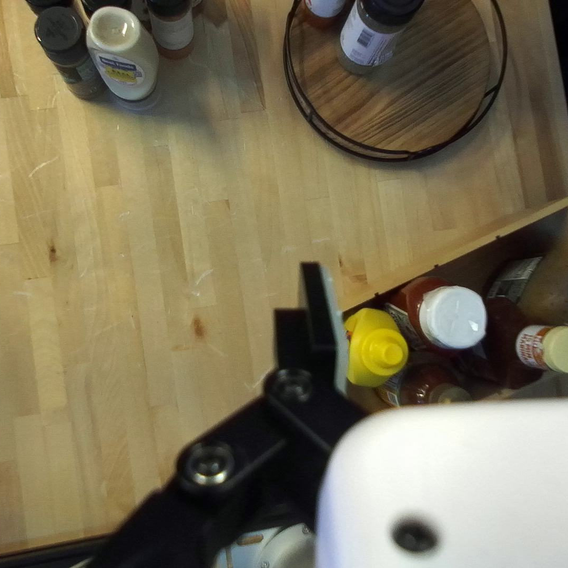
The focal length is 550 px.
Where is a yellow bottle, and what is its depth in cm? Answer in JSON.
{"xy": [377, 350], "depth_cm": 45.8}
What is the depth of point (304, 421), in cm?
10.5
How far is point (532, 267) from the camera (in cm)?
53.0
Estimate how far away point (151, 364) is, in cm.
58.9
